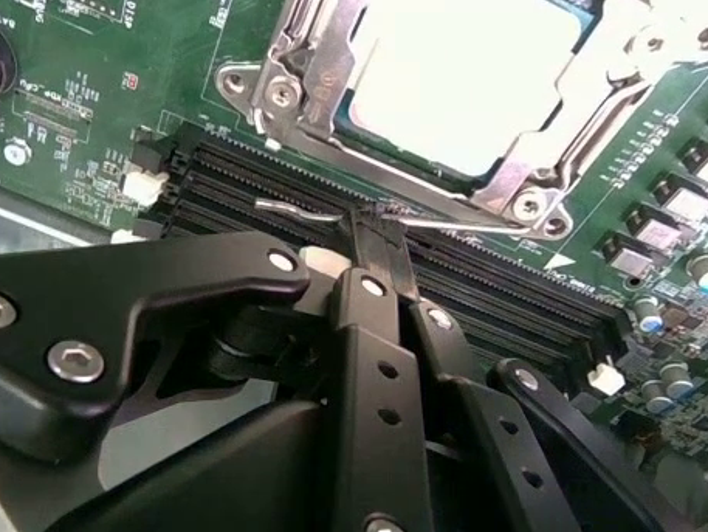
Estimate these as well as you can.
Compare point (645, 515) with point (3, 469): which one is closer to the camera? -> point (3, 469)
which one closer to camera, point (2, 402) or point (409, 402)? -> point (2, 402)
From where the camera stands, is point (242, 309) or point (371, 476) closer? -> point (371, 476)
